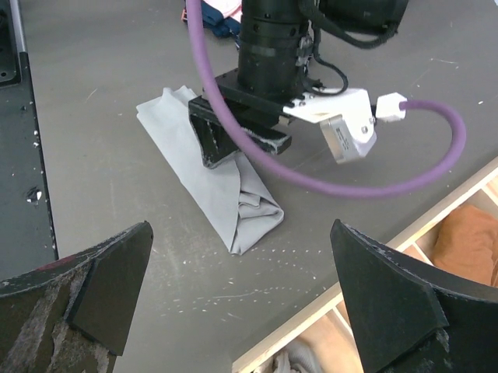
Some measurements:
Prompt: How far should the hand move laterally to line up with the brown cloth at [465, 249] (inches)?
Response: 8.8 in right.

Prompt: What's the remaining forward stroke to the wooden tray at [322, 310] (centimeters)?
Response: 1.7 cm.

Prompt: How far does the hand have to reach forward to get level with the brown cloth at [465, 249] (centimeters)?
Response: 6.9 cm.

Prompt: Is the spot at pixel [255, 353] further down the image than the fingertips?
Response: Yes.

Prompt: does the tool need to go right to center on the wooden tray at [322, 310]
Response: Yes.

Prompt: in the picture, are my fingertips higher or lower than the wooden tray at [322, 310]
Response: Higher.

